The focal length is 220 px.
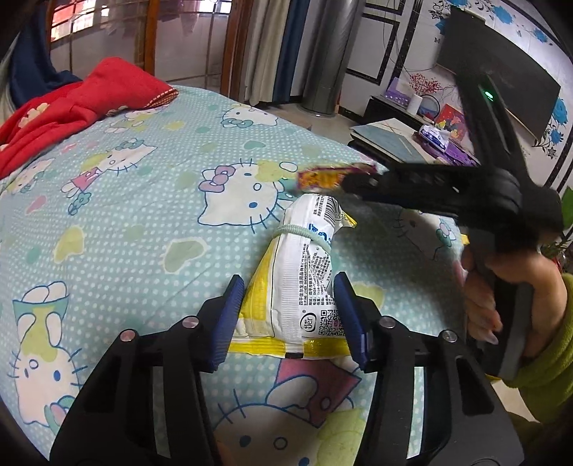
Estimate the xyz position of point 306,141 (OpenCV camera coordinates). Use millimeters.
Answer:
(27, -116, 277)

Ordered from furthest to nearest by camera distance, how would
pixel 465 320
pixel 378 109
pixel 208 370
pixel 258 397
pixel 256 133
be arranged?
pixel 378 109
pixel 256 133
pixel 465 320
pixel 258 397
pixel 208 370

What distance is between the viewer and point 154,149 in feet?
0.70

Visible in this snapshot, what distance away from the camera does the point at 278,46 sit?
4.602 ft

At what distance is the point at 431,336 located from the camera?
0.222 feet

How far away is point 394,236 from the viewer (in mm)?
185

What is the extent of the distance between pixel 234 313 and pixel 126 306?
71 mm

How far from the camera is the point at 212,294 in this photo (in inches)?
4.75

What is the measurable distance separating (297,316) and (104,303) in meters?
0.12

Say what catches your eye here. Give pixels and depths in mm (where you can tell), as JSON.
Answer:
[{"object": "red blanket", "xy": [72, 108]}, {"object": "Hello Kitty bedspread", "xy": [143, 215], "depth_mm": 148}, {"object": "candy wrapper", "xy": [322, 177], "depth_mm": 193}]

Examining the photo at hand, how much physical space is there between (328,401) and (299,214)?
0.354 ft

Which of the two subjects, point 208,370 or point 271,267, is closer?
point 208,370

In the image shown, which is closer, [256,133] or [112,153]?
[112,153]

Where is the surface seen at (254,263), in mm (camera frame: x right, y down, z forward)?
(-21, 23, 142)

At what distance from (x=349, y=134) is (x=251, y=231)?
204.0 cm

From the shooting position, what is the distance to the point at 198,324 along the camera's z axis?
73 mm

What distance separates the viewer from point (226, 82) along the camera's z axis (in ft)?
5.50

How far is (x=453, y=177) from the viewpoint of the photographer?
0.09m
